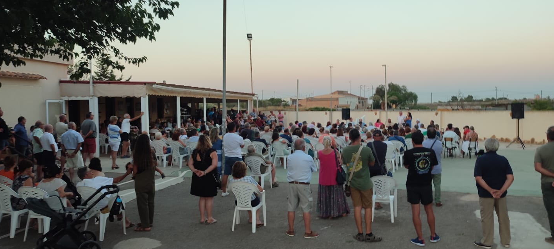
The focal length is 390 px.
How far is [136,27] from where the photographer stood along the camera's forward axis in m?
7.60

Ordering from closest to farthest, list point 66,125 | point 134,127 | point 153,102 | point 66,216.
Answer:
point 66,216
point 66,125
point 134,127
point 153,102

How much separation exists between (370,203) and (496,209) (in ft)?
5.17

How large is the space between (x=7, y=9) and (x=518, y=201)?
9092 millimetres

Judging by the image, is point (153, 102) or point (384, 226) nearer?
point (384, 226)

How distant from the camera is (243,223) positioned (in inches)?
244

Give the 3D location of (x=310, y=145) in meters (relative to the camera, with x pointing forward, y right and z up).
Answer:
(10.51, 0.92, -0.56)

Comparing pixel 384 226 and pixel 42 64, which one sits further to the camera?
pixel 42 64

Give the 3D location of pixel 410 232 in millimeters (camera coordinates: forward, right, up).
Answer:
(5534, 1911, -1540)

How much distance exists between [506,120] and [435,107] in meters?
32.7

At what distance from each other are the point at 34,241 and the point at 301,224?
147 inches

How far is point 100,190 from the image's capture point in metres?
5.27

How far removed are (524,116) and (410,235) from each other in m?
18.5

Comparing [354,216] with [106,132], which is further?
[106,132]

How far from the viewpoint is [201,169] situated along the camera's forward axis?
20.0 feet

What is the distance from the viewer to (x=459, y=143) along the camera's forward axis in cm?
1369

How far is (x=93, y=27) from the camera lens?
756cm

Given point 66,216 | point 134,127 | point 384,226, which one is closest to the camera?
point 66,216

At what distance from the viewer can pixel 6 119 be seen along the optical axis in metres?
12.8

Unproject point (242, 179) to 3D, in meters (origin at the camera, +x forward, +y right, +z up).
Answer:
(5.73, -0.51, -0.81)

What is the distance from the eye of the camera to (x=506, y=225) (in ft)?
15.9

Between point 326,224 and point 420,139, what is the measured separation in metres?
1.98

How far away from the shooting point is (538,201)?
272 inches
